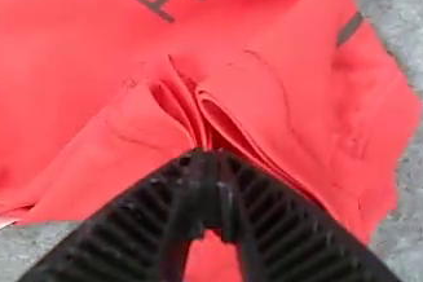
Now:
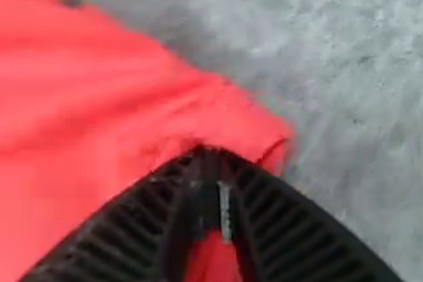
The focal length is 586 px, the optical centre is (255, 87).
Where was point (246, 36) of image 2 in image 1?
out of view
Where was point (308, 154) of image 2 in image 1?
out of view
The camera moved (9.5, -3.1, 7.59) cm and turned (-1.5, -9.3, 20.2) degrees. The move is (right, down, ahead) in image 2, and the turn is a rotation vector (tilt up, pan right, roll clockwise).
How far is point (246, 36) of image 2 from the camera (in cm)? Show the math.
Match in image 1: out of view, so can't triangulate
Estimated depth ~ 13.4 cm
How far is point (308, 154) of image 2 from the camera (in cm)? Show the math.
Match in image 1: out of view, so can't triangulate
Estimated depth ~ 14.4 cm
